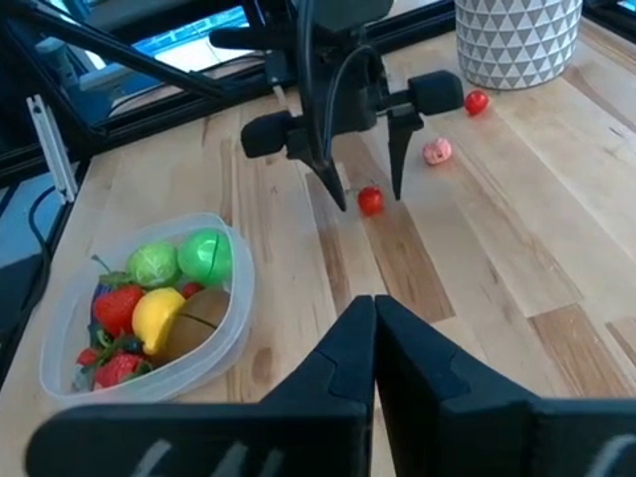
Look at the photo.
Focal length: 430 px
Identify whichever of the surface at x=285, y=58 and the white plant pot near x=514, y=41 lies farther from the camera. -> the surface at x=285, y=58
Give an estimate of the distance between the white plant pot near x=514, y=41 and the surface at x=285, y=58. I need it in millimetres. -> approximately 330 mm
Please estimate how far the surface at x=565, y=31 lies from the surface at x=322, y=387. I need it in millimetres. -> approximately 527 mm
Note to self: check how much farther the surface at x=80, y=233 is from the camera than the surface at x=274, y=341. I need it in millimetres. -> approximately 188 mm
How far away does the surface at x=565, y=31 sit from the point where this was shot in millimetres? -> approximately 447 mm
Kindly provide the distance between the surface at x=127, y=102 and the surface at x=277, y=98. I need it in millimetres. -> approximately 302 mm
